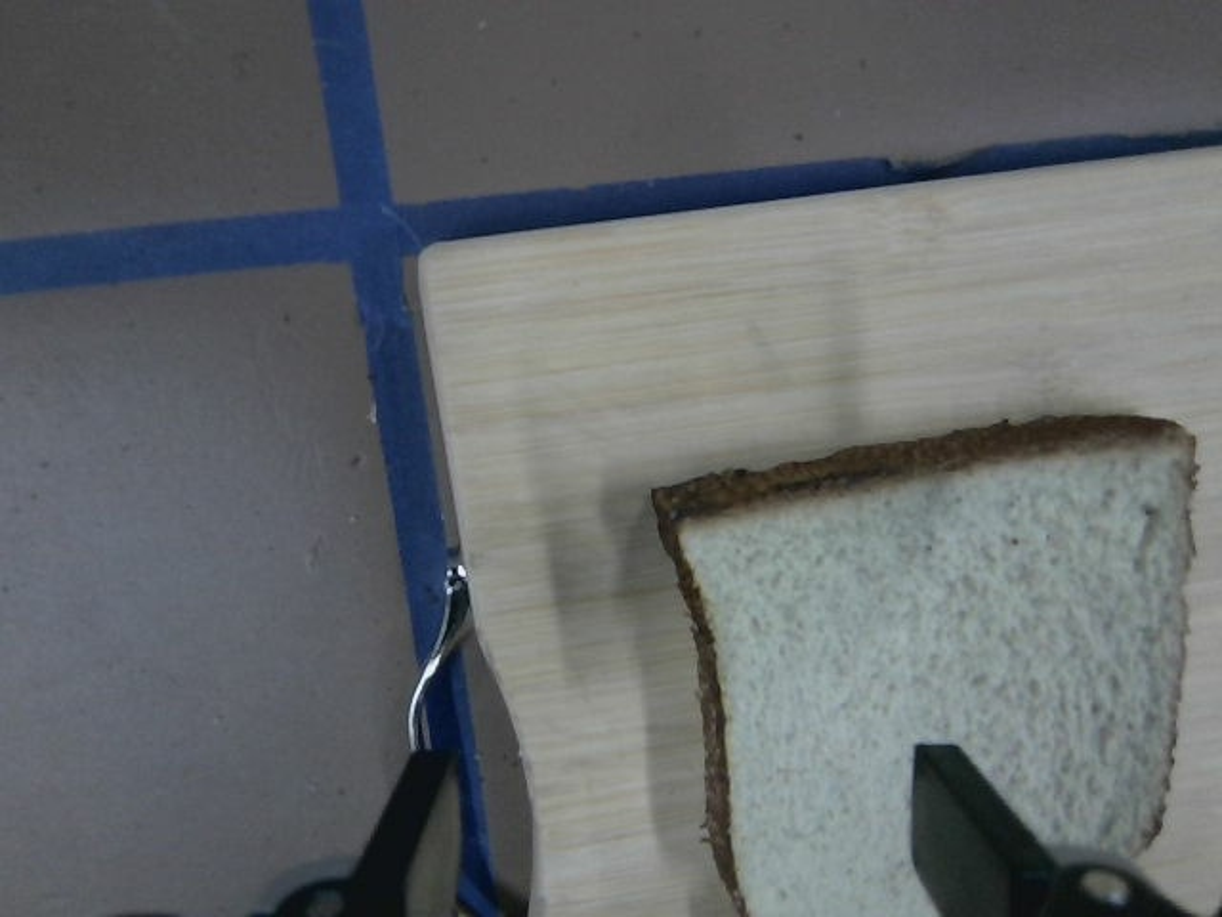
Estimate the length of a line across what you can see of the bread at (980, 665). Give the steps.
Real size ≈ 10.1 cm
Endpoints: (704, 712), (1184, 632)
Size in the image = √((1184 - 704)² + (712 - 632)²) = 487 px
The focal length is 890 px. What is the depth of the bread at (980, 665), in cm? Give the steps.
Distance from the camera = focal length × real size / size in the image = 890 × 10.1 / 487 = 18.5 cm
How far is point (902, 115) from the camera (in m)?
0.181
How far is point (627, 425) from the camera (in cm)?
17.4
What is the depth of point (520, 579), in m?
0.179
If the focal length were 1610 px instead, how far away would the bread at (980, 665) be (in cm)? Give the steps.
Distance from the camera = focal length × real size / size in the image = 1610 × 10.1 / 487 = 33.4 cm
